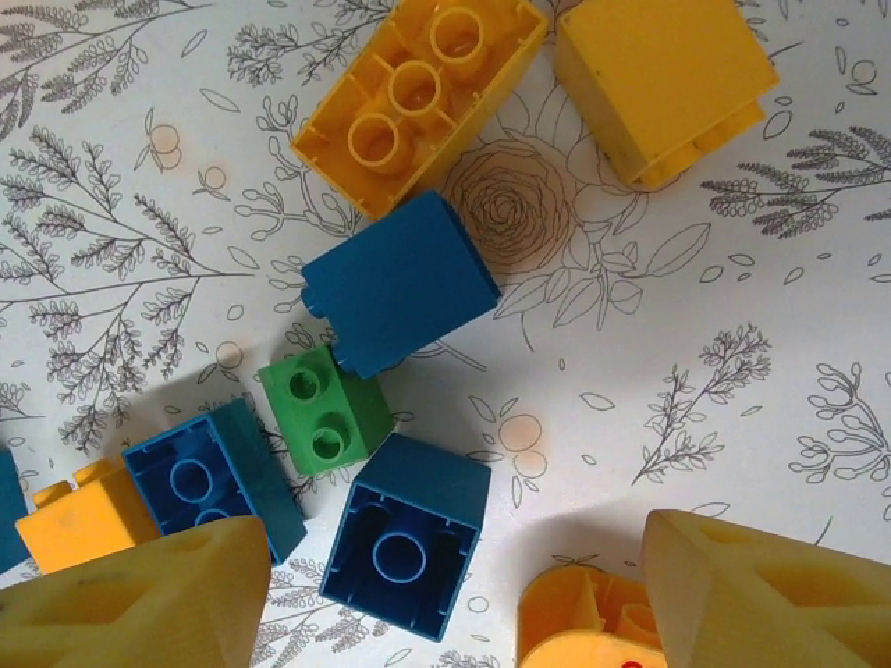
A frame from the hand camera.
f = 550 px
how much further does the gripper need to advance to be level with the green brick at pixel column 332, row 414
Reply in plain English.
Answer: 4.8 centimetres ahead.
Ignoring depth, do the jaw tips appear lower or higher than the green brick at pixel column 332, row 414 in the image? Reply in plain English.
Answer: In the image, the jaw tips appear lower than the green brick at pixel column 332, row 414.
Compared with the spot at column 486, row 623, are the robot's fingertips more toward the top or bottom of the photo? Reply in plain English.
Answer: The robot's fingertips are closer to the top edge than the spot at column 486, row 623.
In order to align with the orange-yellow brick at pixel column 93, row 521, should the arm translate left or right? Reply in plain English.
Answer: The answer is left.
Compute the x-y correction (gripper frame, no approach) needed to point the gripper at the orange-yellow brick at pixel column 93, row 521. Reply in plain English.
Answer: It's 9.9 centimetres left and 3.8 centimetres down.
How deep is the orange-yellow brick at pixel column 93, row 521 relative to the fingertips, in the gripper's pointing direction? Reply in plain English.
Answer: Roughly 4.4 centimetres ahead of the tips.
